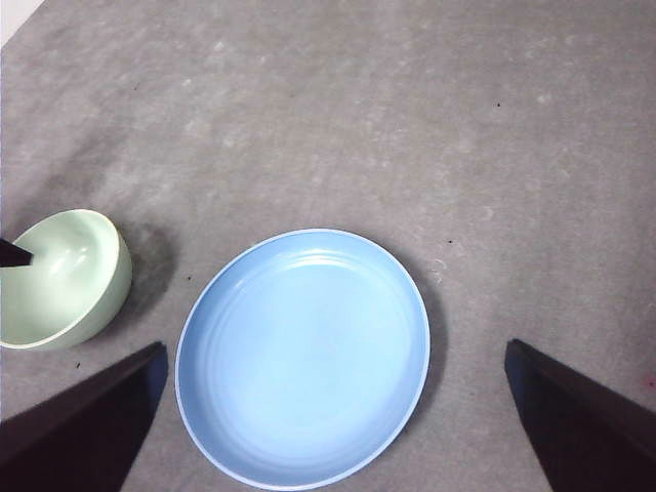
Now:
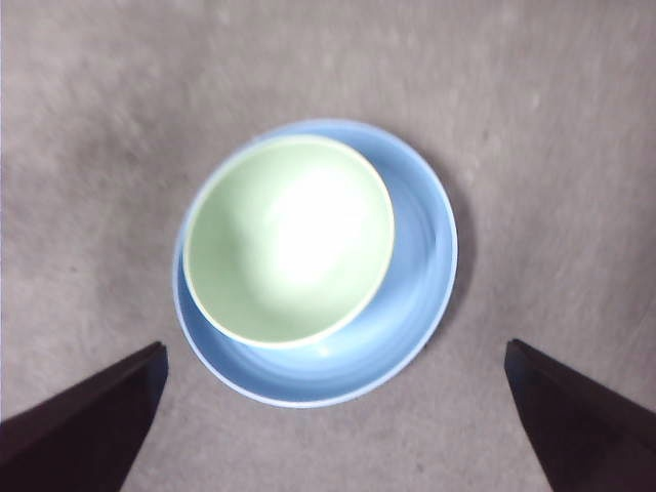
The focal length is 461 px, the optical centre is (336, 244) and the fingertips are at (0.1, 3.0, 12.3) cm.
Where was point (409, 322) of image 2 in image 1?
[390, 406]
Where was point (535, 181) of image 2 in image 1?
[494, 280]
